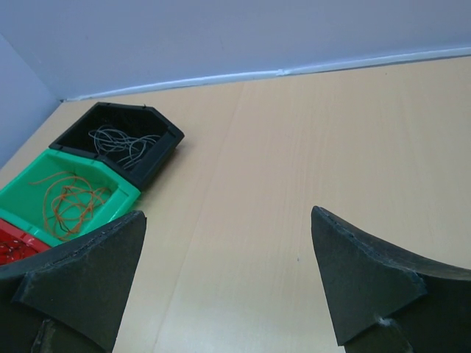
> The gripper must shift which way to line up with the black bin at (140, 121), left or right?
Left
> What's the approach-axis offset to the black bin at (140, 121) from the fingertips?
31.0 centimeters
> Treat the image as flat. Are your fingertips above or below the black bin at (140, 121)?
Below
